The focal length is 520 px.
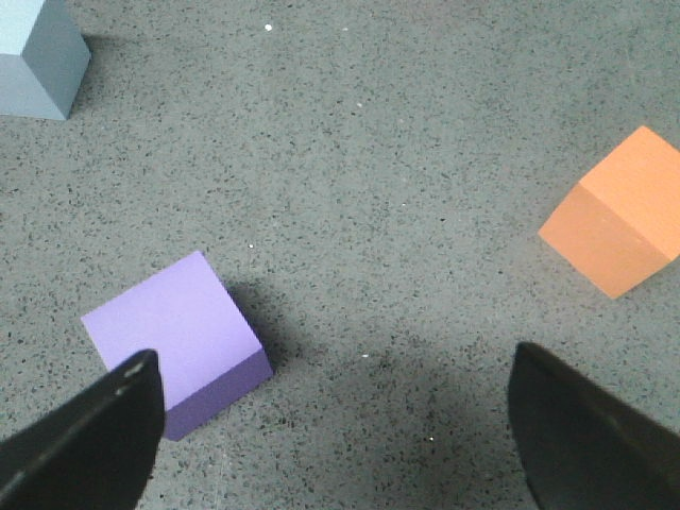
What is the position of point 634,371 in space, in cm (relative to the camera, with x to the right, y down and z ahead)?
(16.8, 7.2, 29.7)

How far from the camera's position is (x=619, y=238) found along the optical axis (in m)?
0.280

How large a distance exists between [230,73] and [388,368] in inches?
9.30

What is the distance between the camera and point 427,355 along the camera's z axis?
29.7cm

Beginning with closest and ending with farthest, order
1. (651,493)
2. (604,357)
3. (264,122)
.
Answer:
(651,493)
(604,357)
(264,122)

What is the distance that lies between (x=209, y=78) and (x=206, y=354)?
0.731 ft

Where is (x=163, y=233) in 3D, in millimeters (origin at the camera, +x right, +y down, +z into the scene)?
(-107, -6, 324)

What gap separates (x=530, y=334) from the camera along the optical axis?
305mm

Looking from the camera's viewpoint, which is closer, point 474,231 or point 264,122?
point 474,231

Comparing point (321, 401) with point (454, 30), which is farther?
point (454, 30)

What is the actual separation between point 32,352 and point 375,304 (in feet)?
0.633

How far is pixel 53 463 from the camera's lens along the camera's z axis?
7.4cm

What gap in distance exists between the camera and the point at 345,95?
37.5 centimetres

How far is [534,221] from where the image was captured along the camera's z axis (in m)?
0.336

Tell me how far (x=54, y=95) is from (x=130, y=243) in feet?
0.370

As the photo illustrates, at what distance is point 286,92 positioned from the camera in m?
0.375

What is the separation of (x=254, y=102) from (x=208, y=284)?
0.556ft

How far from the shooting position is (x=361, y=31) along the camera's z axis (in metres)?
0.403

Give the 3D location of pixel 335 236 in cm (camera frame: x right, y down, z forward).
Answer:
(-0.1, -0.4, 32.7)

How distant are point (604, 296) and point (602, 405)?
0.255 metres

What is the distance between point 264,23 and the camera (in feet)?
1.321

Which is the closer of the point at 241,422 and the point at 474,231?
the point at 241,422

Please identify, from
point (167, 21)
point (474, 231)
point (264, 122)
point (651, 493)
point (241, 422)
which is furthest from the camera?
point (167, 21)
